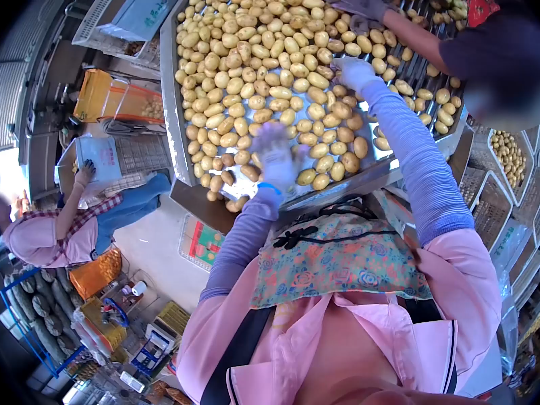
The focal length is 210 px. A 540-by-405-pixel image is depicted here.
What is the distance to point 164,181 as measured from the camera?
5.214 feet

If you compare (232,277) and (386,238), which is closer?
(386,238)

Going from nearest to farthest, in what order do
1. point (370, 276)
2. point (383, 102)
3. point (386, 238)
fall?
1. point (370, 276)
2. point (386, 238)
3. point (383, 102)

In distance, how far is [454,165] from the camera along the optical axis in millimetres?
644

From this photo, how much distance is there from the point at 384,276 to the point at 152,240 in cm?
212.6

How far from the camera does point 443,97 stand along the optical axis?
14.25 inches

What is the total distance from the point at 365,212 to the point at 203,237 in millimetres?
864

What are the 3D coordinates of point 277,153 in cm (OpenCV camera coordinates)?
(1.6, -11.5, 47.7)

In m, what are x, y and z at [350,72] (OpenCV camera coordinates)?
(0.168, -0.278, 0.353)

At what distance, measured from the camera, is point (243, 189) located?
0.60m

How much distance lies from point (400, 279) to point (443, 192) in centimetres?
13.9

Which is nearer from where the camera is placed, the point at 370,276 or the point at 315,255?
the point at 370,276

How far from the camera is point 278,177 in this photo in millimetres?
461

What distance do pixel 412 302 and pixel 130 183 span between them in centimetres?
186.4

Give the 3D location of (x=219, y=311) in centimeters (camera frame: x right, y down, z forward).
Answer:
(-6.5, 13.8, 23.1)

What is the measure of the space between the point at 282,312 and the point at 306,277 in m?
0.06

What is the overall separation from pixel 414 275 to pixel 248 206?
13.77 inches

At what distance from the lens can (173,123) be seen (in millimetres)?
531

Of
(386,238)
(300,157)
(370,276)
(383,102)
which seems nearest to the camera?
(370,276)

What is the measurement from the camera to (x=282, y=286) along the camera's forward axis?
23.6 centimetres

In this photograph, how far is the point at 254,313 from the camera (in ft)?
0.73

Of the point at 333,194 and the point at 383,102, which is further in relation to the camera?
the point at 333,194

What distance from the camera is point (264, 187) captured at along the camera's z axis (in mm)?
457
